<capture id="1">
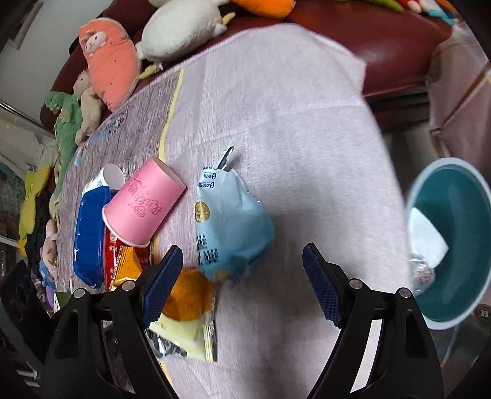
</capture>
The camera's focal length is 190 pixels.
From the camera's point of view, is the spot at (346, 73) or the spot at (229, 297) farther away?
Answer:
The spot at (346, 73).
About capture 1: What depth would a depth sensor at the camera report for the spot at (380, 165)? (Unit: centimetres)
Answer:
Approx. 13.3 centimeters.
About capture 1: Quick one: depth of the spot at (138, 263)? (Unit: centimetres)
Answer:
Approx. 15.7 centimeters.
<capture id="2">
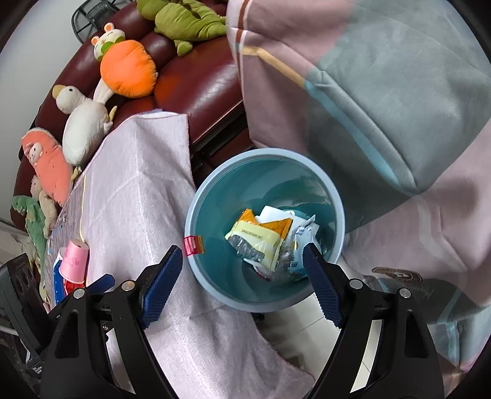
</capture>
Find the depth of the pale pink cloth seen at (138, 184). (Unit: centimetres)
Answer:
Approx. 29.5 centimeters.
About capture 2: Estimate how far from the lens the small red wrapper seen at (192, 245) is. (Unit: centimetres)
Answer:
Approx. 28.1 centimeters.
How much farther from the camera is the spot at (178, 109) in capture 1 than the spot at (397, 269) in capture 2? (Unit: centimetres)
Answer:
10.7 centimeters.
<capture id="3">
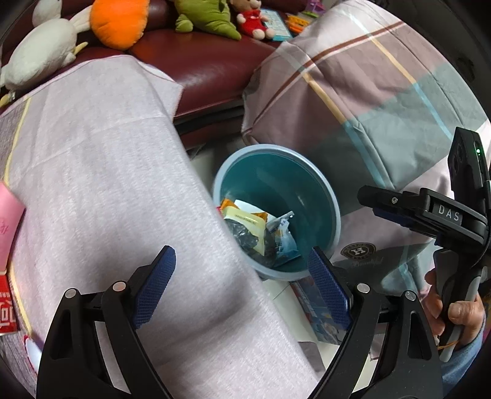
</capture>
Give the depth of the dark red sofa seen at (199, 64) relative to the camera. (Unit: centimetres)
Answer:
Approx. 42.6 centimeters.
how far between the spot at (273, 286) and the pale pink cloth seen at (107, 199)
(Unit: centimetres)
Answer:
Approx. 65.5 centimeters.
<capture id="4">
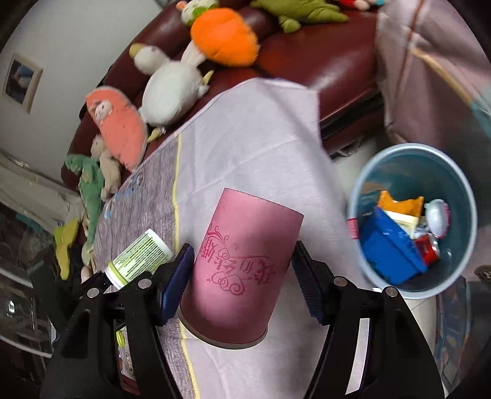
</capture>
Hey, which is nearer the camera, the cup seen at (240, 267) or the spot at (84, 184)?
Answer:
The cup seen at (240, 267).
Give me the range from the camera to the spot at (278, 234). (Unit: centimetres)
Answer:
Approx. 9.3 centimeters.
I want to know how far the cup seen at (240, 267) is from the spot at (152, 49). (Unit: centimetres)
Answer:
Approx. 96.9 centimeters.
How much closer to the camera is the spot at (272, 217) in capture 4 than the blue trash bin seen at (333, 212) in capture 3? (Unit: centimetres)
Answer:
23.0 centimeters.
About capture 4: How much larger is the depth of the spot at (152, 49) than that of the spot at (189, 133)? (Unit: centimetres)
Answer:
Approx. 13.6 centimeters.
